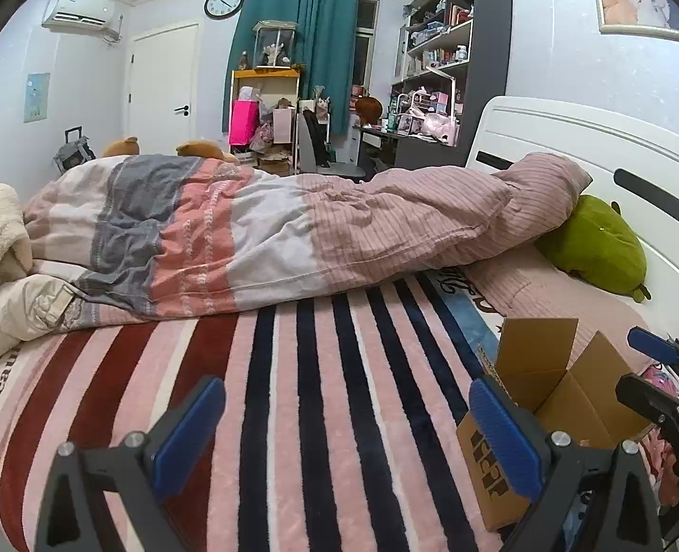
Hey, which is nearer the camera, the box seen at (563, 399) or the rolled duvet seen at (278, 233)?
The box

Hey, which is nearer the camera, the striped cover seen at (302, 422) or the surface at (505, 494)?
The surface at (505, 494)

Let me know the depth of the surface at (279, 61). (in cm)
204.0 cm

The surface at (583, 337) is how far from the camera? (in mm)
365 mm

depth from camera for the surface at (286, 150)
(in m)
2.435 m

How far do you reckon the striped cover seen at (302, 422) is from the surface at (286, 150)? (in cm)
253.2 cm

